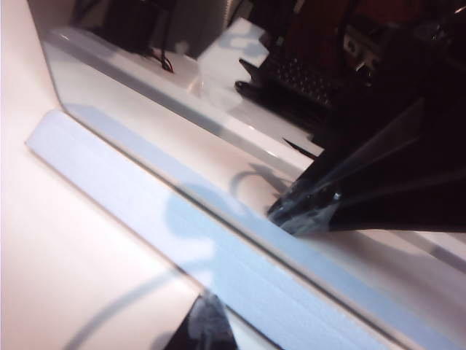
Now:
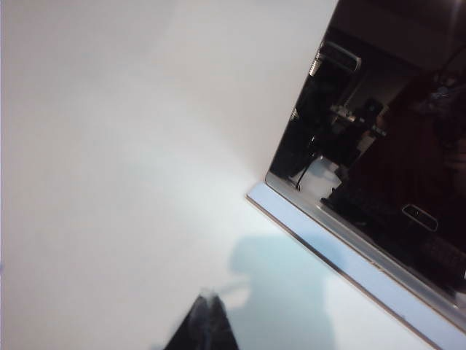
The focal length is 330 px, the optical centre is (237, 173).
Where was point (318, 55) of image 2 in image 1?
out of view
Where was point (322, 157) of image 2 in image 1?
out of view
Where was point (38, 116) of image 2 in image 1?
out of view
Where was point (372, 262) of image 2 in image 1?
out of view
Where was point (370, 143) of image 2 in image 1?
out of view
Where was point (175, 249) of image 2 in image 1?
out of view
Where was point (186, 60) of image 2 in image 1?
out of view
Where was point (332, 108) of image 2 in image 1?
out of view
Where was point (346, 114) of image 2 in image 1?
out of view
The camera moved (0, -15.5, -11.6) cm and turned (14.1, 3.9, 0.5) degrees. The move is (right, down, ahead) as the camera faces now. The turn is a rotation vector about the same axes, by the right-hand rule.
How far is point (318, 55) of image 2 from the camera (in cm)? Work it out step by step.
Same point in image 1: out of view, so can't triangulate
Estimated depth ≈ 22.6 cm
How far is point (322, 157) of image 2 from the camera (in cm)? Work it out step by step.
Same point in image 1: out of view, so can't triangulate
Estimated depth ≈ 25.7 cm
